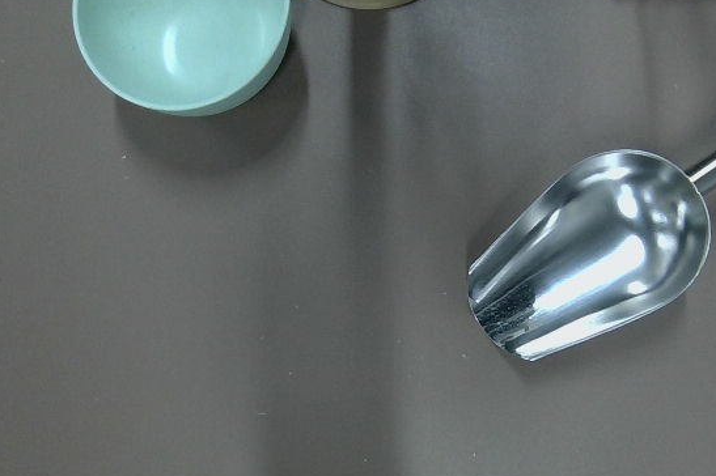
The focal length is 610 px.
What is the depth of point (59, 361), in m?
0.411
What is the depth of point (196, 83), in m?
0.412
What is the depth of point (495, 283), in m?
0.382
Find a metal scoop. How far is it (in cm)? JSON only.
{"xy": [611, 243], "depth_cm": 37.0}
